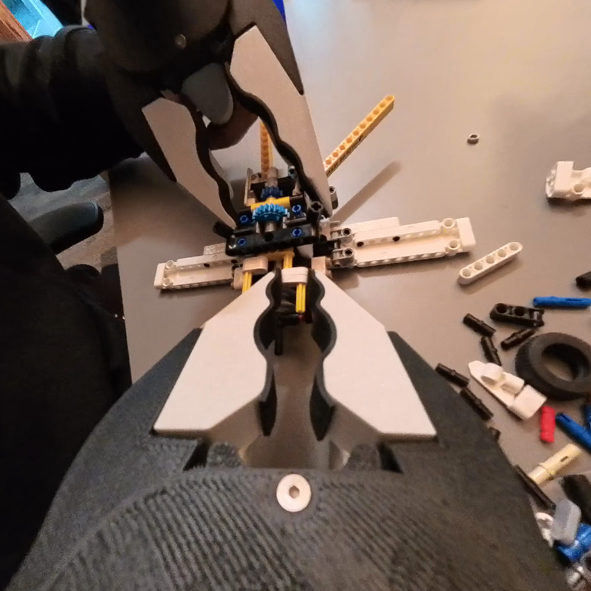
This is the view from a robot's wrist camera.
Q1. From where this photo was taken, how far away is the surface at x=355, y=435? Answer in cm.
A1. 6.7 centimeters

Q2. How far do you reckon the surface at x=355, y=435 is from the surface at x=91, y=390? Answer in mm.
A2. 265 millimeters

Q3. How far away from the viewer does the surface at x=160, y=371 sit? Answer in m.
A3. 0.078 meters

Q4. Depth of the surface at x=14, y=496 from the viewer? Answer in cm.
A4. 17.8 centimeters

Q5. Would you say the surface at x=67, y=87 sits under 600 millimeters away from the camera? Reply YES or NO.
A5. YES

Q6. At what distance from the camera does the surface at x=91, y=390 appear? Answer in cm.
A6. 24.2 centimeters

